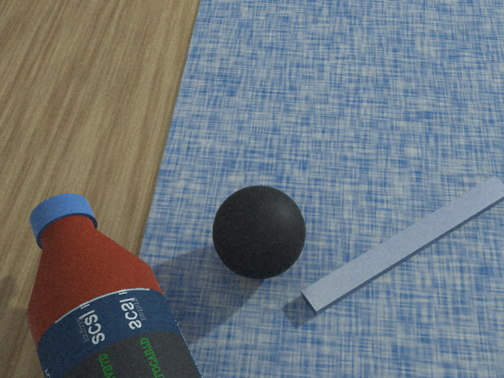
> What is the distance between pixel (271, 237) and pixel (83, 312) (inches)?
Around 3.6 inches
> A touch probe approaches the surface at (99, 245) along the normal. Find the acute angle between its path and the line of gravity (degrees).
Around 39 degrees
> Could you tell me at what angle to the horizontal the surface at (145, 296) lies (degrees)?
Around 46 degrees
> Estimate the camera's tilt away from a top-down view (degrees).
Around 35 degrees
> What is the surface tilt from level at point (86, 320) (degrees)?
Around 9 degrees
